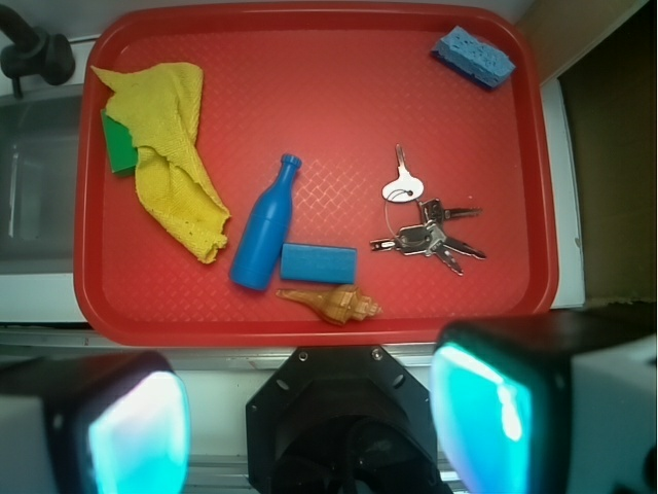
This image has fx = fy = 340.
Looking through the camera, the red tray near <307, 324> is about 280 mm away.
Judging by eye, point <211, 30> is 299 mm from the camera.
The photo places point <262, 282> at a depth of 271 mm.
